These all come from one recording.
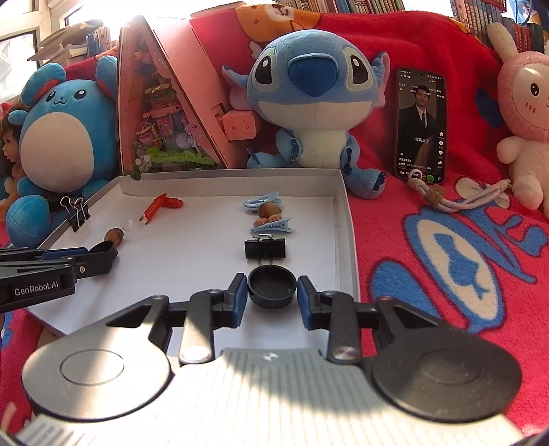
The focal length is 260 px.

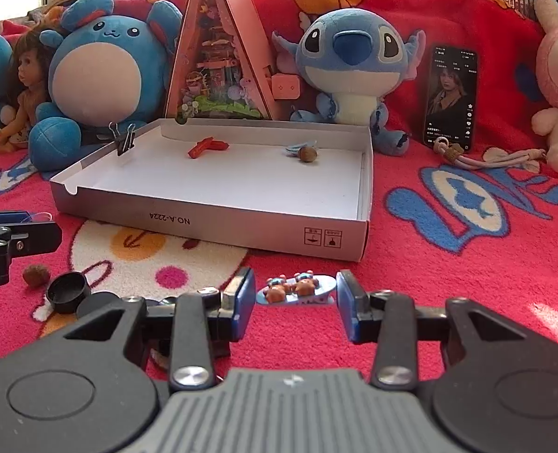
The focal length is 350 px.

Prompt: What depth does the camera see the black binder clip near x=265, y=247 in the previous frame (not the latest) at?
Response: 203 mm

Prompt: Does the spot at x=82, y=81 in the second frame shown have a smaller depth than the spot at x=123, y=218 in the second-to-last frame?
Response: no

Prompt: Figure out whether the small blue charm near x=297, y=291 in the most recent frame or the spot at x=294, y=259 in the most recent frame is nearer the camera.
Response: the small blue charm near x=297, y=291 in the most recent frame

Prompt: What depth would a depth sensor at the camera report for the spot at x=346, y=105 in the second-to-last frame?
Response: 233 mm

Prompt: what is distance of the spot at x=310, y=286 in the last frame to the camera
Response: 145 mm

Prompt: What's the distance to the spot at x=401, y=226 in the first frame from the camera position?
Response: 224 mm

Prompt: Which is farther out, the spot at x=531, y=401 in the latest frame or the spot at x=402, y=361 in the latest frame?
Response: the spot at x=402, y=361 in the latest frame

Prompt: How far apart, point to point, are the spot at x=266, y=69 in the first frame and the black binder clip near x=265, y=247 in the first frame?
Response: 179 mm

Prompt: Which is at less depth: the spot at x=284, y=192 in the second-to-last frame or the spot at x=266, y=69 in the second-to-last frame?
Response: the spot at x=266, y=69 in the second-to-last frame

